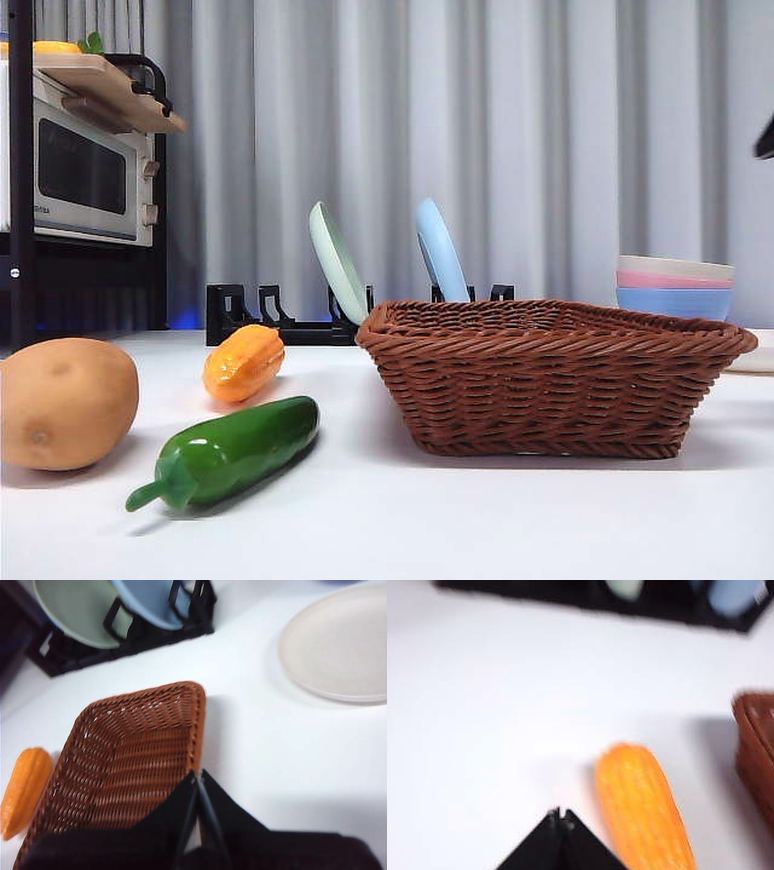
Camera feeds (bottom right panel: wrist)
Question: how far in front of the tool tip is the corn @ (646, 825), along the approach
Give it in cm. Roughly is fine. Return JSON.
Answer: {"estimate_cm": 17}

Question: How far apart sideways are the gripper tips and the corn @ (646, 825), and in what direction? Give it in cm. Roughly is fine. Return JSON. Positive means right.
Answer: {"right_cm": 6}

